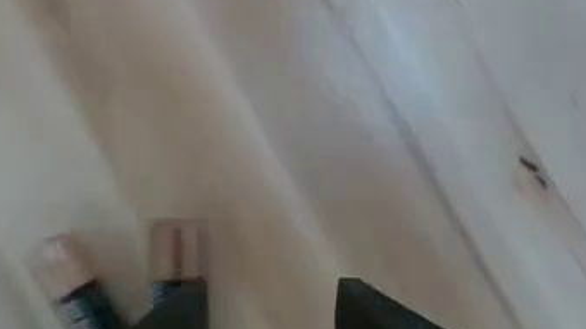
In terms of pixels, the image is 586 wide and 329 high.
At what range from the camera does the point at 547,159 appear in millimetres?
163

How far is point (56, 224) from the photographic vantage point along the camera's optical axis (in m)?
0.159

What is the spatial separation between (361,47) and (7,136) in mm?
107

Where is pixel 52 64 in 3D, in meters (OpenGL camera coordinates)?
(-0.072, 0.030, -0.161)

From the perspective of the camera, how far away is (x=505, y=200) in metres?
0.162

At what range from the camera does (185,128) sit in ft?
0.529

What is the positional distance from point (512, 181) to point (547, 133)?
0.016m

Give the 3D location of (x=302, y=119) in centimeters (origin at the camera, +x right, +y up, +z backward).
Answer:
(0.2, 1.2, -16.2)

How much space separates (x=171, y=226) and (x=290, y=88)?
52 mm

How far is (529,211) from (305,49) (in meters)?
0.076

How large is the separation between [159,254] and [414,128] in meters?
0.080

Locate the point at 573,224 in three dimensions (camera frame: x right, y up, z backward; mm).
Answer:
(75, -17, -162)

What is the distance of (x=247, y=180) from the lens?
16.1 centimetres

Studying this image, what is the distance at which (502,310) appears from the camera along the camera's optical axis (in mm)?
160

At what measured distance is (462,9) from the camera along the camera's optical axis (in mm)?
165

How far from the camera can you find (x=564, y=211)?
162 mm

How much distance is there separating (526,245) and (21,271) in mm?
146

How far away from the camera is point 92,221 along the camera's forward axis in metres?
0.159
